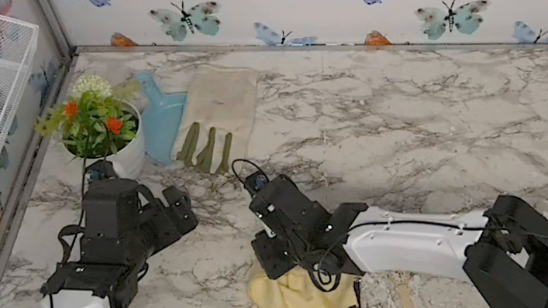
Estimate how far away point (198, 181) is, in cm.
103.0
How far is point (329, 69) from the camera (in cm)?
120.3
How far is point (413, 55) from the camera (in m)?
1.23
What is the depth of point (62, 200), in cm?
100.5
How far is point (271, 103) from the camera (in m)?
1.15
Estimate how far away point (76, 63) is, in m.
1.22
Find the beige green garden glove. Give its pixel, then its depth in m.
(221, 100), 1.119 m
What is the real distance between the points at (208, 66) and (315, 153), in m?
0.31
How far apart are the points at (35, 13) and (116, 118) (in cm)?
37.3
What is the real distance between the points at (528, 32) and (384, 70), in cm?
33.2
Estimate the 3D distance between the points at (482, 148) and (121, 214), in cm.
67.0
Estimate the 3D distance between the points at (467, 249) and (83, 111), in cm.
62.3
